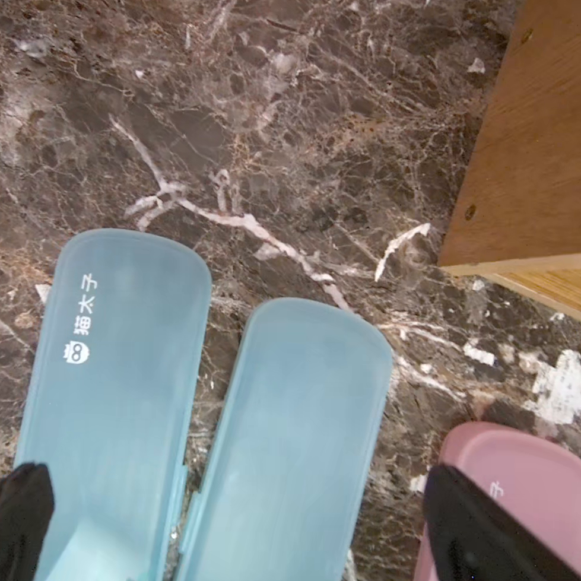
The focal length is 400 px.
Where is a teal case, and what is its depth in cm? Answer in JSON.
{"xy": [104, 428], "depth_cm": 18.3}
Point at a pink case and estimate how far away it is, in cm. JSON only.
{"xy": [543, 485], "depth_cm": 19.5}
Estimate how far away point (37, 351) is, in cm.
18.5
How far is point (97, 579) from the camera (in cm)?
17.9
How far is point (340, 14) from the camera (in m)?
0.223
